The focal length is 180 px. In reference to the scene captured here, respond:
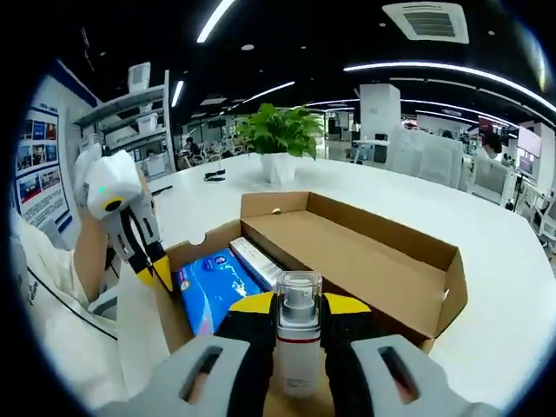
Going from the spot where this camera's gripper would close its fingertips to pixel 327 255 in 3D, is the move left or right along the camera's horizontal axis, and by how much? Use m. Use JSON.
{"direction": "right", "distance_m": 0.030}

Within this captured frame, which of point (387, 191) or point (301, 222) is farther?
point (387, 191)

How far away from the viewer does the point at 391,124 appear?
412.5cm

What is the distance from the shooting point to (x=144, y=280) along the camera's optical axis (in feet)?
0.540

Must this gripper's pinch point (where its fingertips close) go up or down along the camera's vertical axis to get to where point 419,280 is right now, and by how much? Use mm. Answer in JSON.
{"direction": "down", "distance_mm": 26}

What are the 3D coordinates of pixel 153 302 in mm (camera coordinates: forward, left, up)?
(219, 242, -158)

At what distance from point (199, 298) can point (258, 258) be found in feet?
0.307

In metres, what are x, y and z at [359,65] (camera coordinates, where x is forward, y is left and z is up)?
(2.806, -1.431, 3.139)

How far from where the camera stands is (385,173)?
844mm

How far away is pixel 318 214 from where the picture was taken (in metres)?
0.359

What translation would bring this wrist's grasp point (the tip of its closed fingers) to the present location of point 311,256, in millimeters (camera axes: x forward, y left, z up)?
(71, -10, 5)

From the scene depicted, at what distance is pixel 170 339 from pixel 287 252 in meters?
0.156

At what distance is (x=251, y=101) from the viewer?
185.79 inches

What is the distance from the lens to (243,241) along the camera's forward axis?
0.886 feet

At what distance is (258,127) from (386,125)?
496.2 centimetres

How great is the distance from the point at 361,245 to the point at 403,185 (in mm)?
582

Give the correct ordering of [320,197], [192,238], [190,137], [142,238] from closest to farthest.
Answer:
[142,238], [320,197], [192,238], [190,137]

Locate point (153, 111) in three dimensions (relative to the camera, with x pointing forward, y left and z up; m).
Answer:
(2.083, 2.370, 1.703)

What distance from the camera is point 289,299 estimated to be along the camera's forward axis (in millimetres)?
102

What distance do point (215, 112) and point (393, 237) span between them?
5.858 m

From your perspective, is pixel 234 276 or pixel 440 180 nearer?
pixel 234 276

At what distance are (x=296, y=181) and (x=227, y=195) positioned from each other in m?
0.296

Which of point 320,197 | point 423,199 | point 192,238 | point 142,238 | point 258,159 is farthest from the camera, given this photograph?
point 258,159

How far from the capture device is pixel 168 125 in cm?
158.3

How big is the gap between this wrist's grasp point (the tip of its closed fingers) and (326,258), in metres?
0.076

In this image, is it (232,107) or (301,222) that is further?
(232,107)

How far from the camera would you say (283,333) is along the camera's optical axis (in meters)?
0.089
